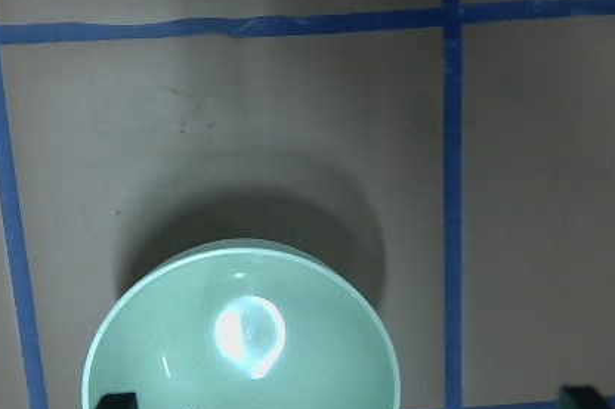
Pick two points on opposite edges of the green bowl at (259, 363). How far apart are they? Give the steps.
Real size: about 14.5 cm
Opposite edges: (83, 375), (398, 375)
Size in the image = 398 - 83 = 315 px
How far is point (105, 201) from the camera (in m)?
0.371
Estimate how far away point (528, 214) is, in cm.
38.8
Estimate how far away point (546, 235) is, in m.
0.391
